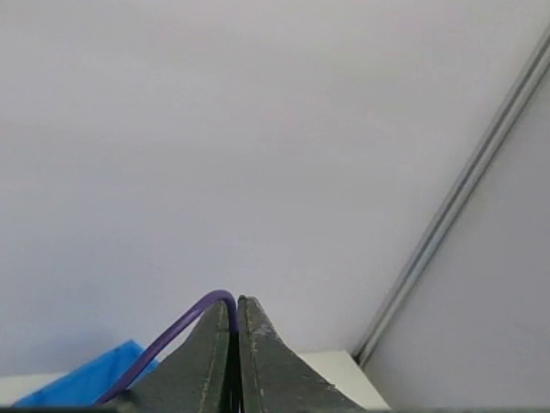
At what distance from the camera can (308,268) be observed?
3.236ft

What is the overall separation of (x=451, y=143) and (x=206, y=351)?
3.089 ft

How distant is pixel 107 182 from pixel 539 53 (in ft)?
2.341

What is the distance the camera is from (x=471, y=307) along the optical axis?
1.021m

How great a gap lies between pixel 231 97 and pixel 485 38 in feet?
1.374

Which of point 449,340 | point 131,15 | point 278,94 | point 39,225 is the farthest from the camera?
point 449,340

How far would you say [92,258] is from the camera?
0.757 meters

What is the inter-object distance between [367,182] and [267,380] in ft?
2.834

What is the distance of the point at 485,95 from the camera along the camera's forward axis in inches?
37.52

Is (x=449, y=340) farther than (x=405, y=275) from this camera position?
No

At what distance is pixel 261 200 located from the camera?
2.779 ft

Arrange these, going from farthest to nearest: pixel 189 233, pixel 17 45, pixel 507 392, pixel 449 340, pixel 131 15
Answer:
pixel 449 340, pixel 507 392, pixel 189 233, pixel 131 15, pixel 17 45

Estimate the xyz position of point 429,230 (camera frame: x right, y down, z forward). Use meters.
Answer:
(0.290, 0.048, 1.083)

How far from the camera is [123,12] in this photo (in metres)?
0.603

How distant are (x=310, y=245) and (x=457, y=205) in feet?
0.966

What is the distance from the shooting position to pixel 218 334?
11.0cm

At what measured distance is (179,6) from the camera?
0.629m

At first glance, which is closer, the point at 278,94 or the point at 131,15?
the point at 131,15

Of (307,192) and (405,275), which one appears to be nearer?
(307,192)

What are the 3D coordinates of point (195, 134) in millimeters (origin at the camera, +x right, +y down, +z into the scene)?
(-103, -92, 730)

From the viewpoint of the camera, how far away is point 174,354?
99 mm

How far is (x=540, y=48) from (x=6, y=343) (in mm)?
937

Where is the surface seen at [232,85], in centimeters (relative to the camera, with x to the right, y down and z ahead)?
(-5.4, -15.0, 71.6)
